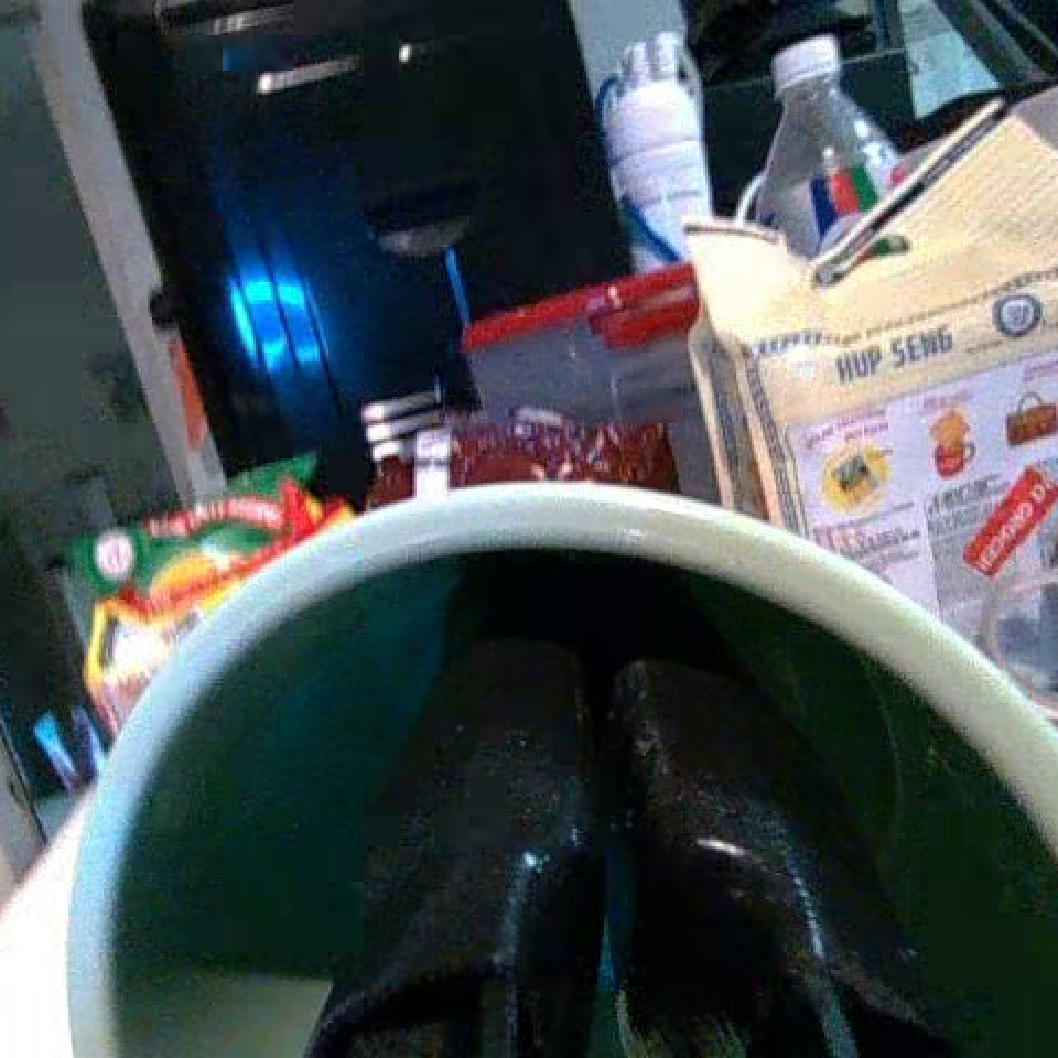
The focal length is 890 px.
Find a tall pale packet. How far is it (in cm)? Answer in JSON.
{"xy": [913, 386], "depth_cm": 33.9}
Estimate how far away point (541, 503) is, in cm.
6.6
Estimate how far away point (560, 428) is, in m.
0.441
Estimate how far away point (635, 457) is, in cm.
41.8
